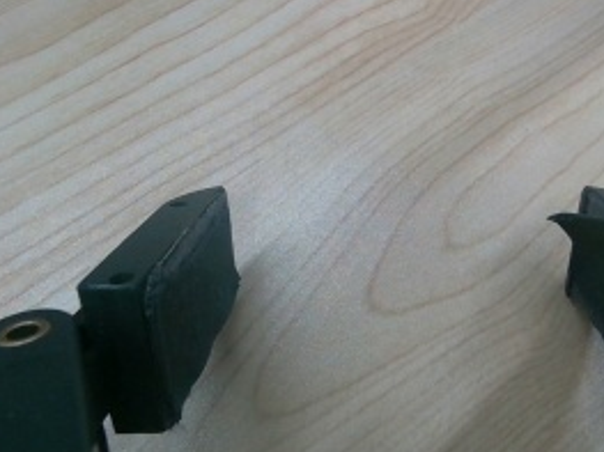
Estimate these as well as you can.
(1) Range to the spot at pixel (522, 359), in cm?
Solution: 9.1 centimeters.
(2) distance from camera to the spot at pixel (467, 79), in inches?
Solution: 4.8 inches.
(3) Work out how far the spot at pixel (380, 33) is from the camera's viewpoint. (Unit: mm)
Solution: 132 millimeters.
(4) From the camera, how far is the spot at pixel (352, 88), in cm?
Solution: 12.4 centimeters.
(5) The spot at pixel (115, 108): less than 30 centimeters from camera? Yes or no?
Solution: Yes.
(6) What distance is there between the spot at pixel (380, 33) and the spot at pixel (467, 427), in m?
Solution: 0.100 meters.
